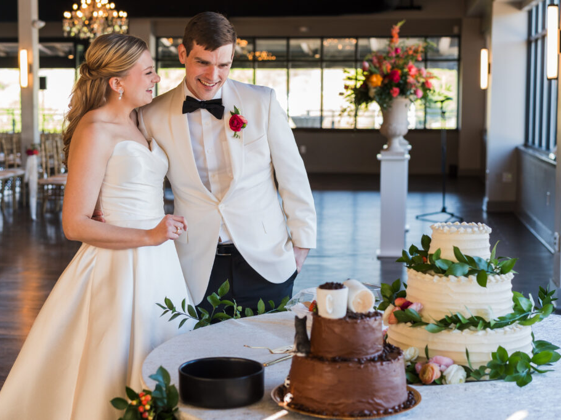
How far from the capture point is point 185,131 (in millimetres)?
2508

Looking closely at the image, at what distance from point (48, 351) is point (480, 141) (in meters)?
15.9

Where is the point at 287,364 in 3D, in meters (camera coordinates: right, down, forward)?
(0.02, 0.37, 1.71)

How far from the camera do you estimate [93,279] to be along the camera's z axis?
2.16 m

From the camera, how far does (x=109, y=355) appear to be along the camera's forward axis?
200cm

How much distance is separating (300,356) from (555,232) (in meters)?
5.00

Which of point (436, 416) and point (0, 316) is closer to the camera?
point (436, 416)

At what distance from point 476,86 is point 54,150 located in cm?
983

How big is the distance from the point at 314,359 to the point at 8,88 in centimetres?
1940

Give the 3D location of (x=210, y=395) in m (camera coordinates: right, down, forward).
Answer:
(-0.14, 0.37, 1.42)

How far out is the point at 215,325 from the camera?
205 centimetres

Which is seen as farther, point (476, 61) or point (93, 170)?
point (476, 61)

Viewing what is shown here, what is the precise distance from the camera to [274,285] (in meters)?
2.71

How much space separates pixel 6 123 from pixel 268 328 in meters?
18.3

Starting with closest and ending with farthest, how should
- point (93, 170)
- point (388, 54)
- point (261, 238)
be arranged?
point (93, 170) < point (261, 238) < point (388, 54)

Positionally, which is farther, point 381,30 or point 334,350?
point 381,30

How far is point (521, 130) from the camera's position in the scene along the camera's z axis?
37.0 feet

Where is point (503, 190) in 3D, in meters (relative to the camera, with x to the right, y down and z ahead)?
(3.49, -0.30, 11.38)

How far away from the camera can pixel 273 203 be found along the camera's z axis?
106 inches

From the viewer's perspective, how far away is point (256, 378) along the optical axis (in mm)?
1452

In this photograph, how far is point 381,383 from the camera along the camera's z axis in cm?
138

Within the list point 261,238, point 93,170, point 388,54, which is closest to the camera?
point 93,170

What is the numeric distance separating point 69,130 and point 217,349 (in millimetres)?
1020
